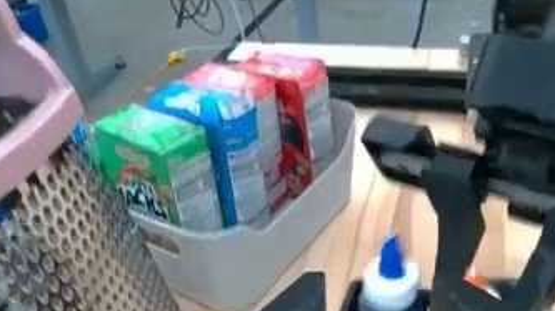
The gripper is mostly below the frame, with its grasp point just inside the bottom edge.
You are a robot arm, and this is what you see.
In gripper-forward terms, how far away is the blue-capped bottle located at 390,290 from the tips? No need to be exact.
14 centimetres.
how much left or right till im lined up with the blue-capped bottle located at 390,290
No need to be exact.
Right 2 centimetres.
